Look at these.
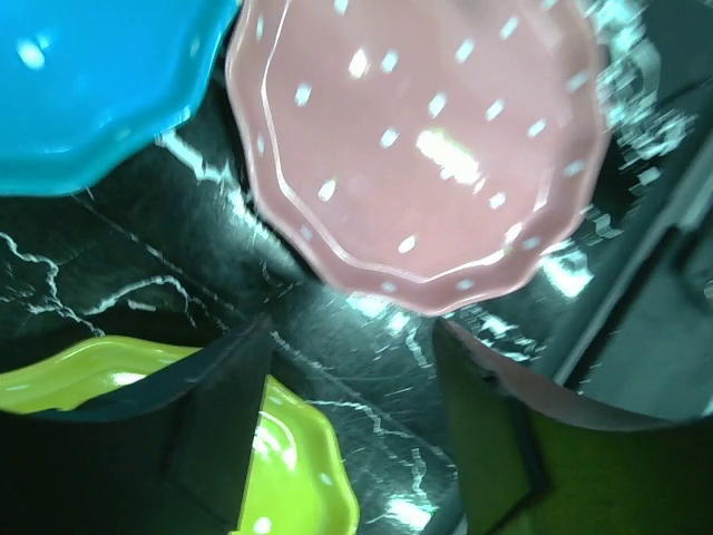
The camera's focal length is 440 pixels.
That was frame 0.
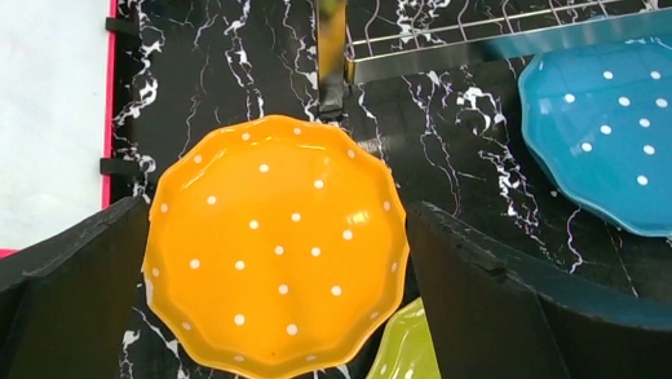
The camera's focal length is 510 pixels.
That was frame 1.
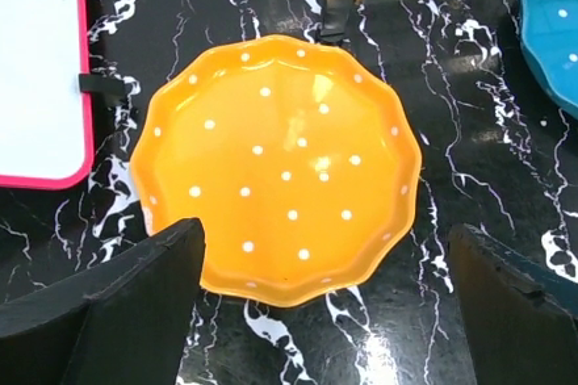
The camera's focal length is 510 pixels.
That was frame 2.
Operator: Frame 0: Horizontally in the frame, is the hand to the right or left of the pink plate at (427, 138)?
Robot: left
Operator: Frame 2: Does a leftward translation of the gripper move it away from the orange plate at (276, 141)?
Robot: no
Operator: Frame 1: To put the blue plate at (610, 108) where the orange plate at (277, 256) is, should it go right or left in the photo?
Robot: left
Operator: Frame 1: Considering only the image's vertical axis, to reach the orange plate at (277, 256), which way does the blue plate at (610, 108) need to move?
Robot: down
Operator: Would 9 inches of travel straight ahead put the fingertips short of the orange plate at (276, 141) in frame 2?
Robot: no
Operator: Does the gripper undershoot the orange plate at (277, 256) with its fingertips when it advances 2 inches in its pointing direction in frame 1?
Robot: yes
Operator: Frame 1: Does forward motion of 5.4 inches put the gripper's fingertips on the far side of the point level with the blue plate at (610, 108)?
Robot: no
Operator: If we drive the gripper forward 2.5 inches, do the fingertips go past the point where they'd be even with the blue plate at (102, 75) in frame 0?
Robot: no
